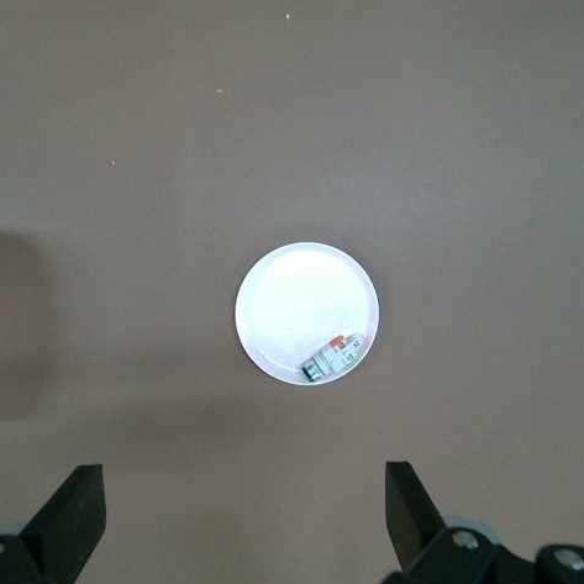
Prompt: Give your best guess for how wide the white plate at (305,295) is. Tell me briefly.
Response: Just about 18.4 centimetres.

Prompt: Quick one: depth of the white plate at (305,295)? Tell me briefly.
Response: Roughly 63.0 centimetres from the viewpoint.

